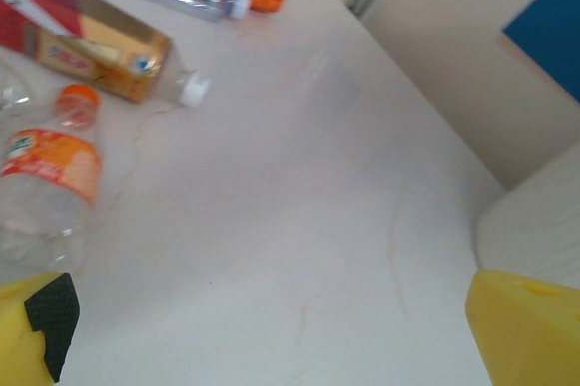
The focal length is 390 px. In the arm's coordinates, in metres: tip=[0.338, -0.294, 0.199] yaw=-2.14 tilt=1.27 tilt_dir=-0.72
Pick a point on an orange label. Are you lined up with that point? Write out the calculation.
Orange label: at (62, 159)
Where the gripper would land if lowered vertically: below the picture
Gap right in the picture ≈ -0.078 m
Gap up in the picture ≈ 0.118 m
Picture right, in the arm's axes = (cos(yaw), sin(yaw)) = (cos(-2.14), sin(-2.14)) = (-0.539, -0.842)
Picture up, in the arm's axes = (-sin(yaw), cos(yaw)) = (0.842, -0.539)
Move = gap right × picture right + gap up × picture up = -0.078 × (-0.539, -0.842) + 0.118 × (0.842, -0.539) = (0.141, 0.002) m
Target = tip + move = (0.338, -0.294) + (0.141, 0.002) = (0.479, -0.292) m
Distance to move = √(0.141² + 0.002²) = 0.141 m
Lined up (within 0.02 m)? 0.141 ≥ 0.02, so no
